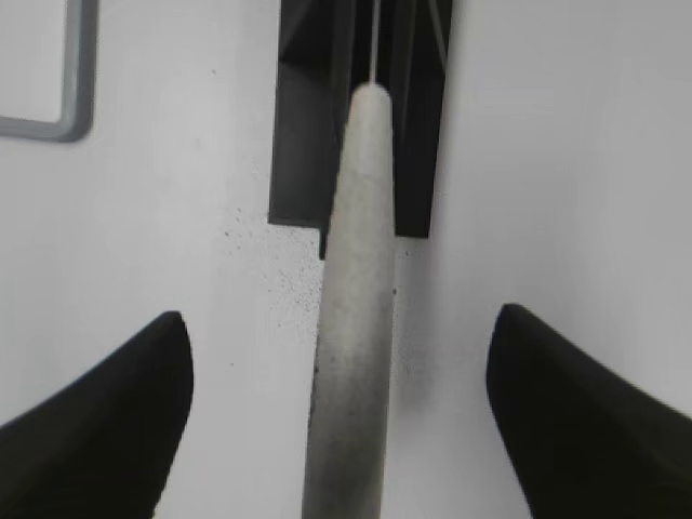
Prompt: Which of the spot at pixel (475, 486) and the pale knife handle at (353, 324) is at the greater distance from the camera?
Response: The spot at pixel (475, 486) is the farther one.

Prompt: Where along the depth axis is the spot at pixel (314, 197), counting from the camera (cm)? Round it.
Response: About 26 cm from the camera.

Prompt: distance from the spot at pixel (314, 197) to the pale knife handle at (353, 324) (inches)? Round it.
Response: Somewhere around 6 in.

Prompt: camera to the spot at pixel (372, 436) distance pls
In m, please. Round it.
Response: It's 0.12 m away.

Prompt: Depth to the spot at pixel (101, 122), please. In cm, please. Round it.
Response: The spot at pixel (101, 122) sits about 25 cm away.

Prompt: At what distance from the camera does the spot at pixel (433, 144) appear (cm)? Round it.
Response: About 25 cm.

